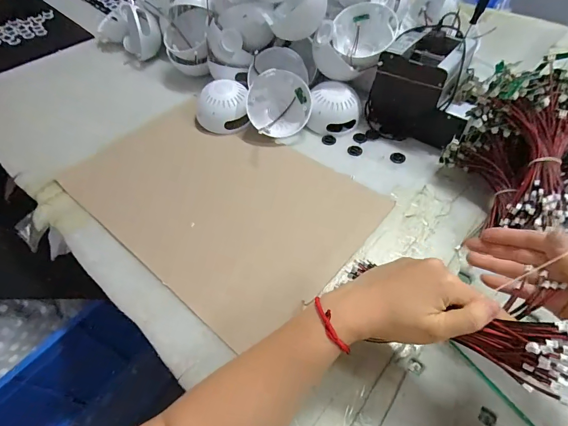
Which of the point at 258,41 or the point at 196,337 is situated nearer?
the point at 196,337

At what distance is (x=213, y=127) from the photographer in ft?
2.058

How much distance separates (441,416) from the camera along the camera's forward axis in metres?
0.367

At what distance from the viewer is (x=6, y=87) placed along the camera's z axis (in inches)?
25.49

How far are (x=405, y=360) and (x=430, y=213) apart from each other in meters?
0.223

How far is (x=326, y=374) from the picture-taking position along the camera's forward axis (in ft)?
1.295

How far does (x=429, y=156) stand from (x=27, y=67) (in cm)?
78.8

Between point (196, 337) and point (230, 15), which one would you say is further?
point (230, 15)

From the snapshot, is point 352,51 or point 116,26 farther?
point 116,26

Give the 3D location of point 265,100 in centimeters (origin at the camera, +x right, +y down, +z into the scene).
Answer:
(-3.3, -20.8, 63.7)

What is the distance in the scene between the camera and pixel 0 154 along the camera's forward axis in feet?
1.961

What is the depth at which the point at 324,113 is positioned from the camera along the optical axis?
0.618m

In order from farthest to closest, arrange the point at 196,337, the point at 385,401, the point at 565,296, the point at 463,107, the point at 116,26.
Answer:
the point at 116,26
the point at 463,107
the point at 196,337
the point at 385,401
the point at 565,296

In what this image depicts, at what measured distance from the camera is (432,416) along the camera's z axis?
36.7 cm

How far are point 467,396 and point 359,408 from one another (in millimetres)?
121

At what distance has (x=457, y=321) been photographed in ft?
0.925

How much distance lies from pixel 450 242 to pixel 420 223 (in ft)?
0.157

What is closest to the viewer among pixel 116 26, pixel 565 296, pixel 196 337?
pixel 565 296

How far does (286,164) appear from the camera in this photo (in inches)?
23.63

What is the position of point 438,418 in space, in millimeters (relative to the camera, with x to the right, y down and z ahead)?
(164, 218, 366)

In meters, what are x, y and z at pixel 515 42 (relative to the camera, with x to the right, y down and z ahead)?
(0.558, -0.411, 0.831)

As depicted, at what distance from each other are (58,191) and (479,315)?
603 millimetres

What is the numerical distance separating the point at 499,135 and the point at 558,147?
74 millimetres
